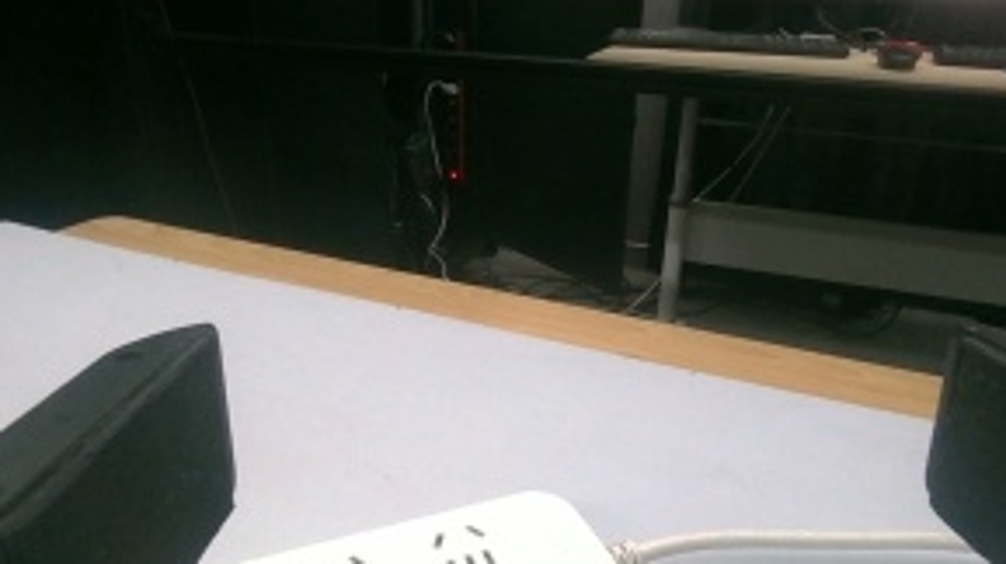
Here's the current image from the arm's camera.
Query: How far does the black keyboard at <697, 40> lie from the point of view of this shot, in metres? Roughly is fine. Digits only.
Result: 1.49
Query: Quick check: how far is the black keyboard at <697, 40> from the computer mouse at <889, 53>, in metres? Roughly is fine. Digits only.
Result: 0.35
